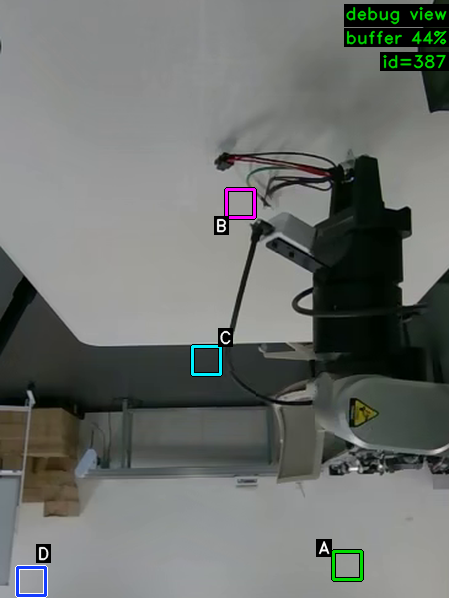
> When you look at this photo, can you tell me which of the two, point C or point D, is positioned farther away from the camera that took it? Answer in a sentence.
Checking point C against point D, the farther from the camera turns out to be point D.
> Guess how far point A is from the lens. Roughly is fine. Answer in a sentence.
The range from the camera to point A is 450 cm.
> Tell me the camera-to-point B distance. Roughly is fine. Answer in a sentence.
Point B has a depth from the camera of 65 cm.
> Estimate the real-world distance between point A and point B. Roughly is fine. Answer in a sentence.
The direct distance between point A and point B works out to 483 cm.
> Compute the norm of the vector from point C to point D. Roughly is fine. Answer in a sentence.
Going straight from point C to point D covers 294 cm.
